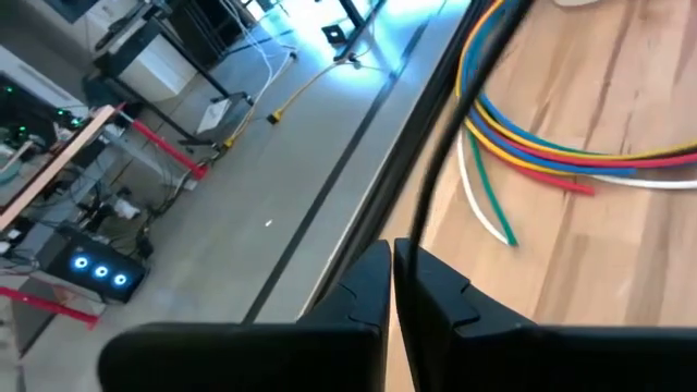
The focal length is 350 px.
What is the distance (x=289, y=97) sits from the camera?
8.829 ft

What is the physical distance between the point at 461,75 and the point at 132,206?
10.284 ft

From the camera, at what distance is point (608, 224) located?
220mm

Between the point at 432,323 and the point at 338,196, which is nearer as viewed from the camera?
the point at 432,323

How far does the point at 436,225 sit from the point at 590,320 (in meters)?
0.125

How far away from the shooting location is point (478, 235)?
0.266m

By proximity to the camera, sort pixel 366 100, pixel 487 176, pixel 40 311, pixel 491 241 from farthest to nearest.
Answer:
pixel 40 311 > pixel 366 100 > pixel 487 176 > pixel 491 241

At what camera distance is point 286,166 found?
212.8 centimetres

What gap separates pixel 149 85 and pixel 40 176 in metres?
1.825

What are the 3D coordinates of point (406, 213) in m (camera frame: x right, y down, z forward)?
(0.049, 0.013, 0.316)

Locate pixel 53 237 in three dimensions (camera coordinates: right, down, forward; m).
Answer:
(-1.855, 0.239, 2.166)

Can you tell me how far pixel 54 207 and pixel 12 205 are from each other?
0.478 meters

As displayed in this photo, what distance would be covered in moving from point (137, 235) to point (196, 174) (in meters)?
0.619

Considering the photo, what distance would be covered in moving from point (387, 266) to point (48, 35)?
415.1cm

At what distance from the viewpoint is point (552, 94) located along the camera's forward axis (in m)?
0.304

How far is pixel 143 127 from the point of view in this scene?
8.271ft

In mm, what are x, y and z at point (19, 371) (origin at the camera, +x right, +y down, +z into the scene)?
(-2318, 1201, 2436)

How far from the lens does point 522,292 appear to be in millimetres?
225

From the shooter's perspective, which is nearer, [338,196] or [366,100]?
[338,196]

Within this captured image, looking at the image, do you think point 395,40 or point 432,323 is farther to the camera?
point 395,40

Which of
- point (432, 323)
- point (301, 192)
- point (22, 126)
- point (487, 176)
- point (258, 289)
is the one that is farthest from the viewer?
point (22, 126)

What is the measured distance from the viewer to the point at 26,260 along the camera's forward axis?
85.53 inches

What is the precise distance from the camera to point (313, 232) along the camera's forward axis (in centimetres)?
164.1
